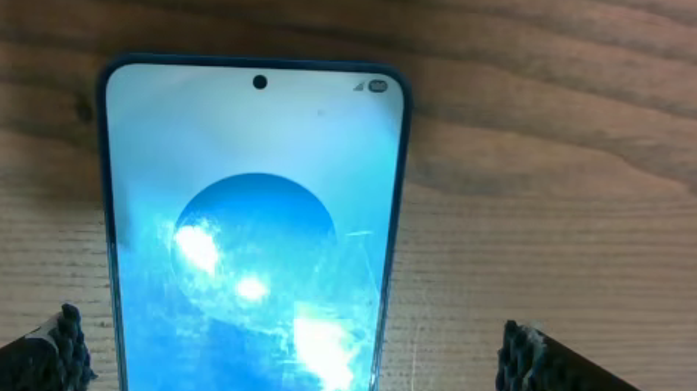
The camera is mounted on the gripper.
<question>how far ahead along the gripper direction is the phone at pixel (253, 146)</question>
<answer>3.8 cm</answer>
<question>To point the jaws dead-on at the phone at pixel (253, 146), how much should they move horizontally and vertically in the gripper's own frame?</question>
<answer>1.0 cm left, 2.9 cm up</answer>
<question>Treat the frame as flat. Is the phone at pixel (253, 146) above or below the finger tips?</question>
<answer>above</answer>
